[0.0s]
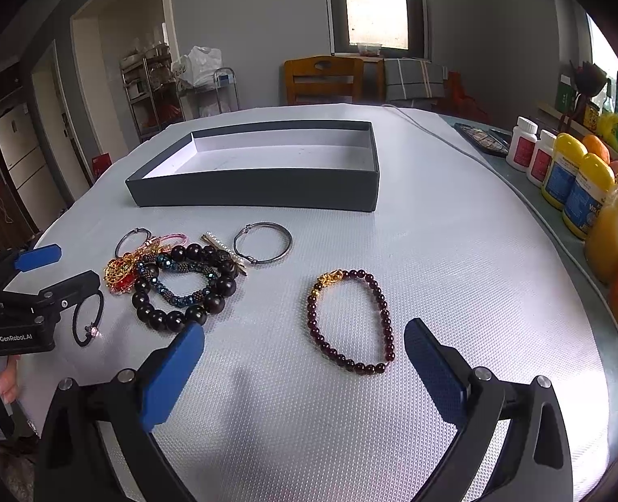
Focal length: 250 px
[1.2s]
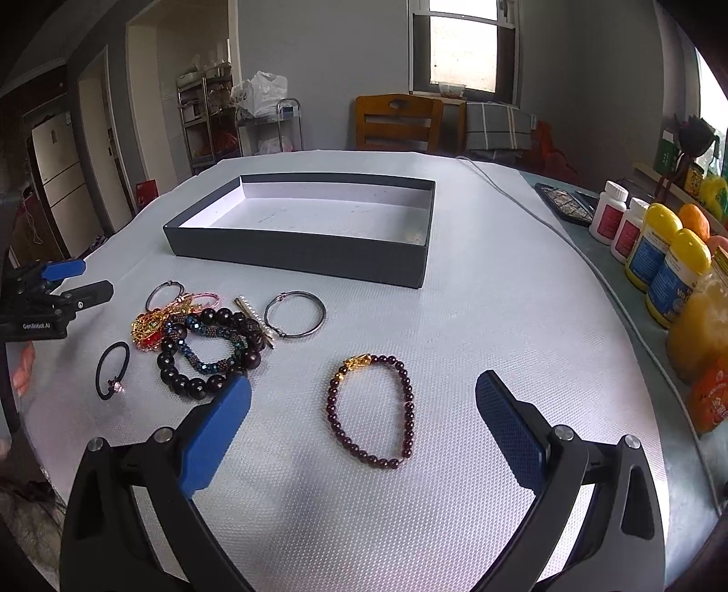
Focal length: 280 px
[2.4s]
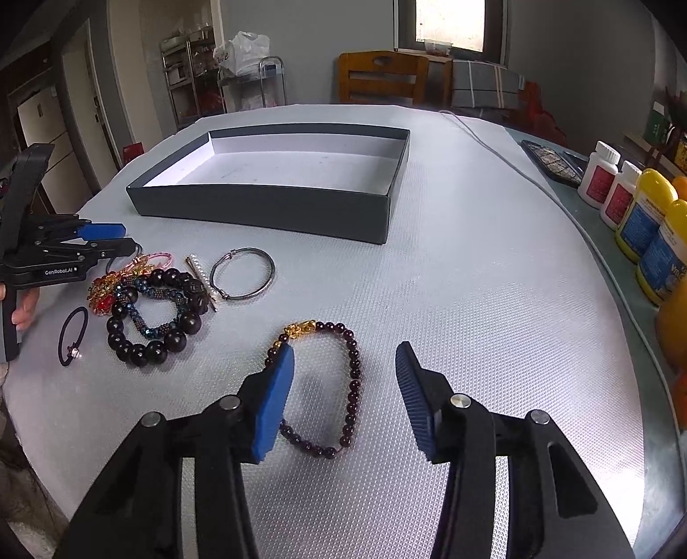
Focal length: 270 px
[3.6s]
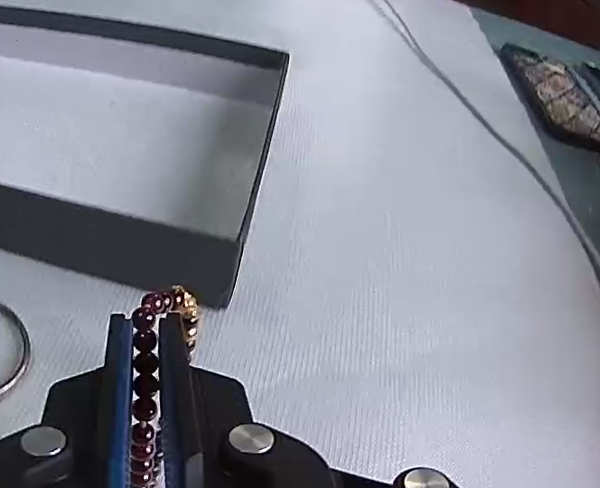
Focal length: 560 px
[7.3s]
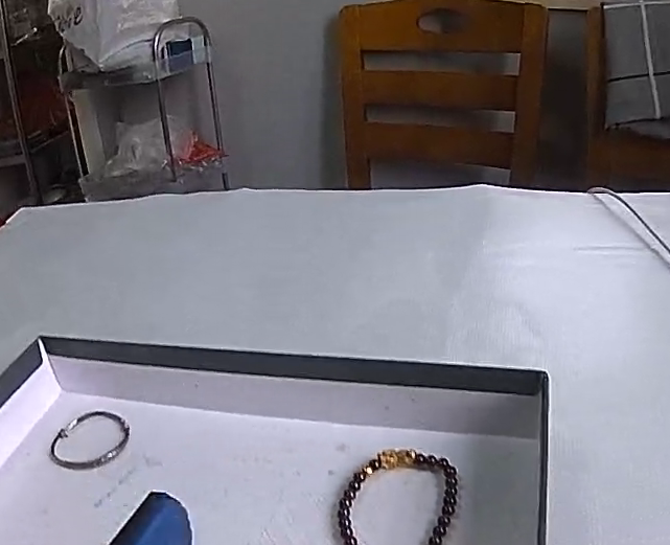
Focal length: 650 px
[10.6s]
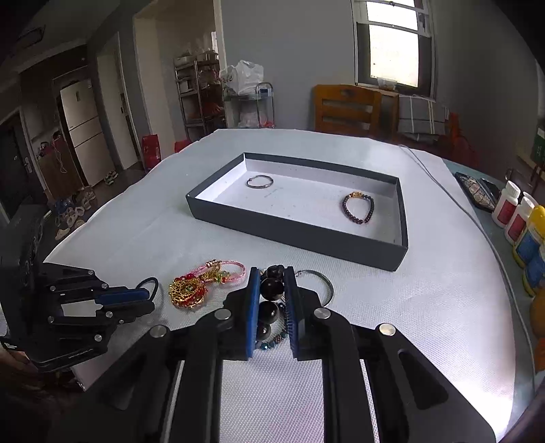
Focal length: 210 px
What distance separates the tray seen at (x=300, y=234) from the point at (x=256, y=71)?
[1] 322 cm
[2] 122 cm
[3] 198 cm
[2]
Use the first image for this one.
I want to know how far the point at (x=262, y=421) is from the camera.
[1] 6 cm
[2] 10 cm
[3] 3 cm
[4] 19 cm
[2]
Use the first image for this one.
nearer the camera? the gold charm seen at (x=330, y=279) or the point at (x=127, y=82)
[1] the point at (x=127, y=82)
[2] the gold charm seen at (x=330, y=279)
[2]
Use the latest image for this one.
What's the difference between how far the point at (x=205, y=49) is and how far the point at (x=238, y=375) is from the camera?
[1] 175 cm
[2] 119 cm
[1]
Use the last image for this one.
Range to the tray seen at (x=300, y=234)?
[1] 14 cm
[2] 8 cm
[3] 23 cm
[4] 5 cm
[3]
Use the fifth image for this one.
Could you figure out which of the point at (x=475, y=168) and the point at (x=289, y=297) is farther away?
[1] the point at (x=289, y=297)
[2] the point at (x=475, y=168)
[2]
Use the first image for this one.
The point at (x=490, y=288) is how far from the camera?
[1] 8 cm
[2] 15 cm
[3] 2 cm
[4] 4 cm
[2]
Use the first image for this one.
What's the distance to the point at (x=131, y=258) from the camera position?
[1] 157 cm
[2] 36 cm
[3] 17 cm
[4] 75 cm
[3]
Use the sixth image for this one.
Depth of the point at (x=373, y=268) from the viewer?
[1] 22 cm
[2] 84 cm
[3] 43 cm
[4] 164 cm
[1]
